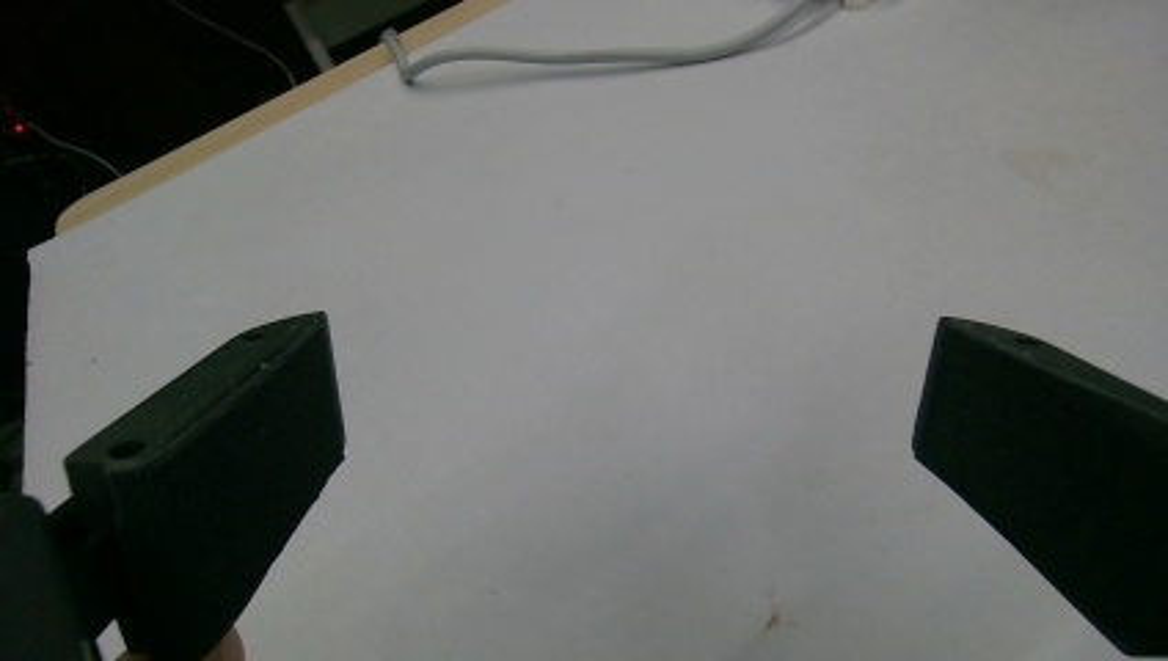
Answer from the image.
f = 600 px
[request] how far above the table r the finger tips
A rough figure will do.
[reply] The drop is 8 cm.
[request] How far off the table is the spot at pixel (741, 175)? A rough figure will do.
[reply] It's 0 cm up.
